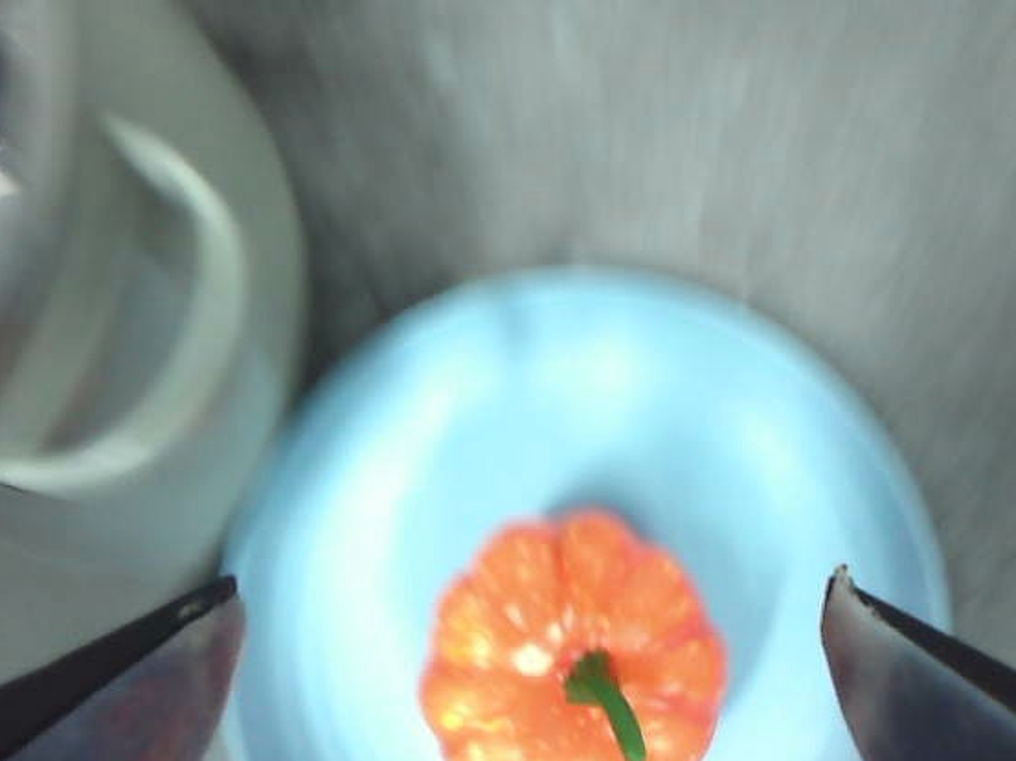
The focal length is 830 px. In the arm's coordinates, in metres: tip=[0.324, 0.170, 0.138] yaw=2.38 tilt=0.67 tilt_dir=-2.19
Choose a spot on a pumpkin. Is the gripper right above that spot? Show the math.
Pumpkin: at (570, 673)
Spot straight below the gripper: (563, 628)
Gap right in the image: about 0.002 m
Gap up in the image: about -0.011 m
Image right, in the arm's axes = (cos(yaw), sin(yaw)) = (cos(2.38), sin(2.38)) = (-0.724, 0.690)
Image up, in the arm's axes = (-sin(yaw), cos(yaw)) = (-0.690, -0.724)
Move = gap right * image right + gap up * image up = 0.002 * (-0.724, 0.690) + (-0.011) * (-0.690, -0.724) = (0.006, 0.009) m
New position = tip + move = (0.324, 0.170) + (0.006, 0.009) = (0.330, 0.179) m
Distance to move = sqrt(0.006^2 + 0.009^2) = 0.011 m
Lined up (within 0.02 m)? 0.011 < 0.02, so yes
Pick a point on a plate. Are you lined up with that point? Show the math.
Plate: at (577, 405)
Spot straight below the gripper: (563, 628)
Gap right in the image: about 0.001 m
Gap up in the image: about 0.073 m
Image right, in the arm's axes = (cos(yaw), sin(yaw)) = (cos(2.38), sin(2.38)) = (-0.724, 0.690)
Image up, in the arm's axes = (-sin(yaw), cos(yaw)) = (-0.690, -0.724)
Move = gap right * image right + gap up * image up = 0.001 * (-0.724, 0.690) + 0.073 * (-0.690, -0.724) = (-0.051, -0.052) m
New position = tip + move = (0.324, 0.170) + (-0.051, -0.052) = (0.273, 0.118) m
Distance to move = sqrt((-0.051)^2 + (-0.052)^2) = 0.073 m
Lined up (within 0.02 m)? 0.073 >= 0.02, so no
